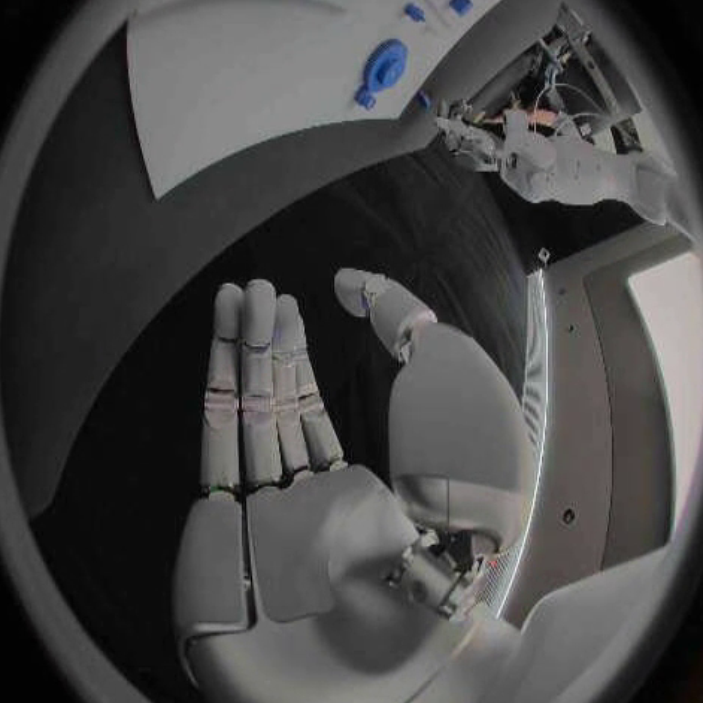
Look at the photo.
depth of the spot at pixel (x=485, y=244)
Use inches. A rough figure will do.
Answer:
About 57 inches.
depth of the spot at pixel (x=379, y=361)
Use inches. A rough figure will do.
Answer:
About 27 inches.
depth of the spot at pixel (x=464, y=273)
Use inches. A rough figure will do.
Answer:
About 44 inches.
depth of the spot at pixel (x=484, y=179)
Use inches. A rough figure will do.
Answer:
About 77 inches.
